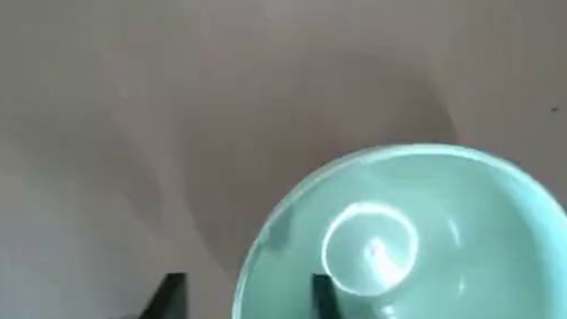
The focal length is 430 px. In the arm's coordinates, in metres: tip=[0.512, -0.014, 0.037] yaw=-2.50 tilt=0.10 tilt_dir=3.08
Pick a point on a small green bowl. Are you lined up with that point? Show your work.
Small green bowl: pixel (448, 248)
Going straight down, the gripper lands at: (250, 294)
Offset right in the image ≈ 0.082 m
Offset up in the image ≈ 0.006 m
Image right, in the arm's axes = (cos(yaw), sin(yaw)) = (cos(-2.50), sin(-2.50)) = (-0.801, -0.598)
Image up, in the arm's axes = (-sin(yaw), cos(yaw)) = (0.598, -0.801)
Move = offset right · image right + offset up · image up = 0.082 · (-0.801, -0.598) + 0.006 · (0.598, -0.801) = (-0.062, -0.054) m
Target = tip + move = (0.512, -0.014) + (-0.062, -0.054) = (0.450, -0.068) m
Length of the move = √((-0.062)² + (-0.054)²) = 0.082 m
Lined up (within 0.02 m)? 0.082 ≥ 0.02, so no
